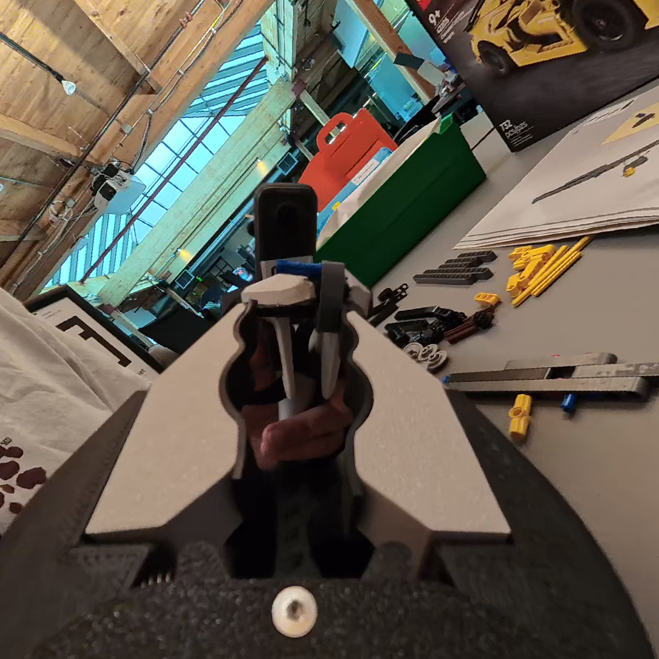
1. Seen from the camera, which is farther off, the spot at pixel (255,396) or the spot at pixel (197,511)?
spot at pixel (255,396)
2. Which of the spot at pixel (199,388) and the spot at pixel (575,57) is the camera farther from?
spot at pixel (575,57)
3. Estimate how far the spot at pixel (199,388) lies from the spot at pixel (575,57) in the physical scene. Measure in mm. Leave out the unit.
530
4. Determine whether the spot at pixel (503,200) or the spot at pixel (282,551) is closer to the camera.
spot at pixel (282,551)
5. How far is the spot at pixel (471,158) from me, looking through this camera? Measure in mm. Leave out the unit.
569
